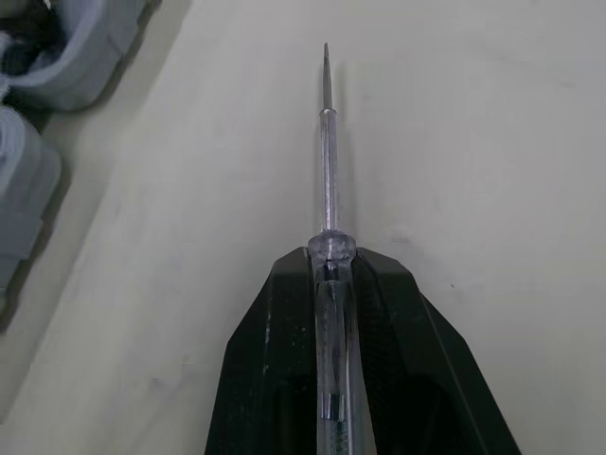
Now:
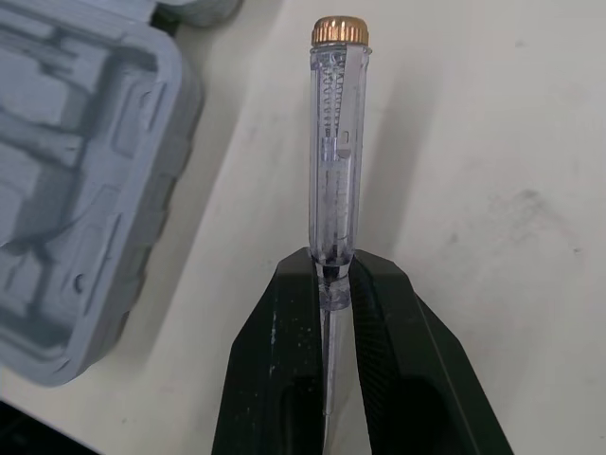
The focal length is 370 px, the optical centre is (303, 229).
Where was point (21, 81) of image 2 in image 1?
out of view
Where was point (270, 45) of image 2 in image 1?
[139, 121]
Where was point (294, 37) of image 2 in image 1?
[163, 113]
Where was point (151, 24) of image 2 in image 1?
[6, 105]
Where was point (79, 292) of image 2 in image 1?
out of view
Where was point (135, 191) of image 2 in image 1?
out of view
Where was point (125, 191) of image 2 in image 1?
out of view
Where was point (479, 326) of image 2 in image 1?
hidden
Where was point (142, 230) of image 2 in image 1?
out of view
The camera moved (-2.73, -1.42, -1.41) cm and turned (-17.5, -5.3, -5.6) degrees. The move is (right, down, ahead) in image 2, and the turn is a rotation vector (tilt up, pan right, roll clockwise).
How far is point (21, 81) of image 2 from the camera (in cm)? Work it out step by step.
Same point in image 1: out of view, so can't triangulate
Estimated depth ≈ 12.6 cm
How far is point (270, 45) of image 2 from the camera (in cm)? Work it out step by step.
Same point in image 1: (139, 121)
Lens distortion: small
With the camera's turn undone = (139, 121) rotated by (17.5, 5.3, 5.6) degrees = (175, -28)
Disparity in x = 175 - 270 = -95 px
Pixels from centre = 175 - 303 = -128 px
Depth = (focal length · move right - pixels from centre · move ahead) / disparity = (370 · (-2.73) - (-128) · (-1.41)) / (-95) = (-1010.1 - 180.48) / (-95) = -1190.58 / (-95) = 12.5 cm
